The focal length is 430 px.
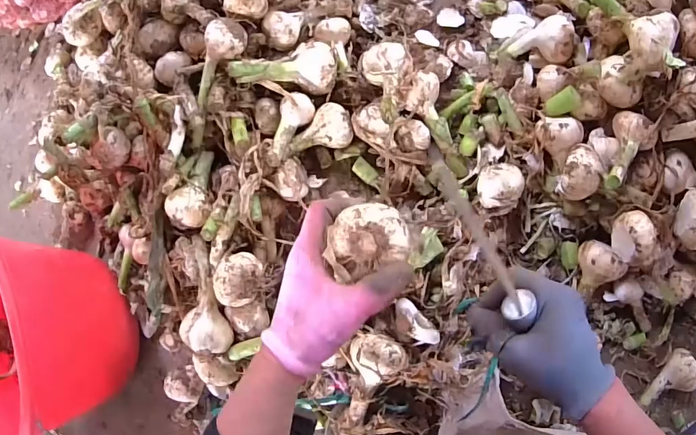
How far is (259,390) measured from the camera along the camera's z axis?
28.2cm

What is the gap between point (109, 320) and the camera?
0.500 meters

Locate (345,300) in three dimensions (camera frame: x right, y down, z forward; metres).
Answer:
(-0.002, 0.054, 0.274)

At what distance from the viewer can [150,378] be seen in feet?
1.881

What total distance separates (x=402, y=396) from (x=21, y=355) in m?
0.416

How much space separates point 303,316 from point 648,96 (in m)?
0.419

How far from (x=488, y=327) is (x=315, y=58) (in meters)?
0.352

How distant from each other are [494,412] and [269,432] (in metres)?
0.235

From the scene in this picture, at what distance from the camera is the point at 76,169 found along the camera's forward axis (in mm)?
532

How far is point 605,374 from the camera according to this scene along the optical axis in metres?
0.254

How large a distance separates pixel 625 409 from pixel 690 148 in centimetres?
31.7

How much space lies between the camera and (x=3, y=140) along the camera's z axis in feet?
2.307

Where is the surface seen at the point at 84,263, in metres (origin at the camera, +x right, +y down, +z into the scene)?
(-0.377, 0.066, 0.520)

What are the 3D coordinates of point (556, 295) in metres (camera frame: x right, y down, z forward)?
(0.150, 0.057, 0.278)

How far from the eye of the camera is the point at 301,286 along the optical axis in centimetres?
29.1

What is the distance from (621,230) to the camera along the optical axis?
1.212 ft

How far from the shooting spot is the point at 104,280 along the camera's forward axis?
1.732 ft
